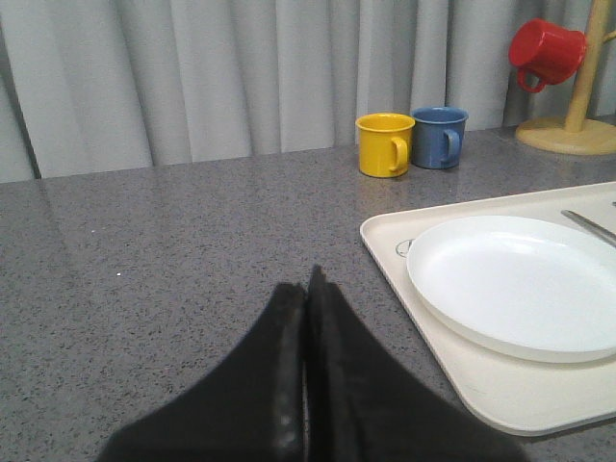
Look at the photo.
[INFO] distant one of the surface at x=386, y=323, the surface at x=239, y=251: The surface at x=239, y=251
[INFO] deeper object, the surface at x=482, y=340 vs the surface at x=382, y=218: The surface at x=382, y=218
[INFO] distance camera to the surface at x=367, y=413: 6.6 cm
[INFO] z offset the surface at x=506, y=255 from the surface at x=580, y=376: 13.4 cm
